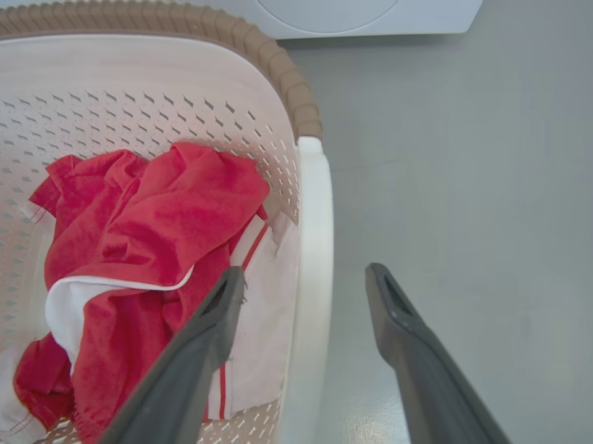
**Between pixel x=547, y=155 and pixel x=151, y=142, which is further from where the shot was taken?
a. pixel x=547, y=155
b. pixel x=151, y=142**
a

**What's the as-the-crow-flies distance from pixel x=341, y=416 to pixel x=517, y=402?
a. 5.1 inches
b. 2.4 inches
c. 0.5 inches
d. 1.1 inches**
a

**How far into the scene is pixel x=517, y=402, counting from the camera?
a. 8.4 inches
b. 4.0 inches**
a

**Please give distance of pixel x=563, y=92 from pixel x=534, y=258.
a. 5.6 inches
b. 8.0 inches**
a

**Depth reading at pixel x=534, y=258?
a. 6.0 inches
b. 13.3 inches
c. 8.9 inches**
c

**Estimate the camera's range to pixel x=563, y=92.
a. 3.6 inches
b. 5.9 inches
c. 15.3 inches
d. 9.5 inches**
d

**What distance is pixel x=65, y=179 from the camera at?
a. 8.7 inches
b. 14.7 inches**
a

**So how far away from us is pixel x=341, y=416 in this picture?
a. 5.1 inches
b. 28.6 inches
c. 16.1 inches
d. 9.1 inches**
d

